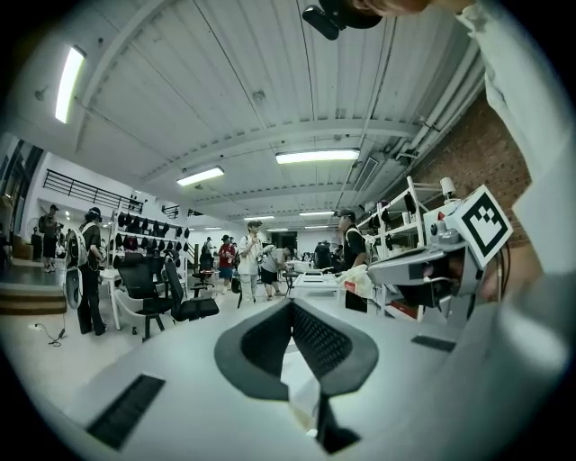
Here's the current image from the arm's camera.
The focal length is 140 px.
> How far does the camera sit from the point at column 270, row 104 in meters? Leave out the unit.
1.29
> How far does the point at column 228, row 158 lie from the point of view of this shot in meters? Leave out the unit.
2.29
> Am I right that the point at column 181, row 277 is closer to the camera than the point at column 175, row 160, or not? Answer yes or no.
no
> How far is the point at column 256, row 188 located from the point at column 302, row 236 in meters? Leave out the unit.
2.27
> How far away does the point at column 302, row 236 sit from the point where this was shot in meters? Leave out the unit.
4.74
